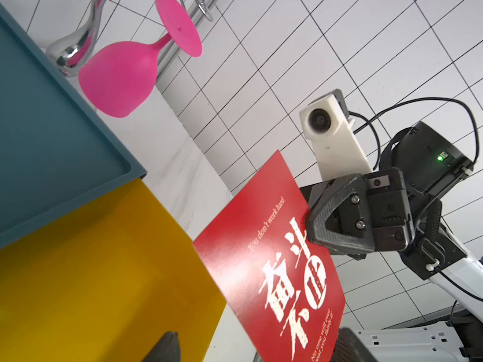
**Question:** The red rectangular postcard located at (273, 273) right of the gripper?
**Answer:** yes

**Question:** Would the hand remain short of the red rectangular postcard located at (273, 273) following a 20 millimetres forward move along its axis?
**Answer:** yes

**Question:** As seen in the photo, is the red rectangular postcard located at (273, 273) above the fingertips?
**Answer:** yes

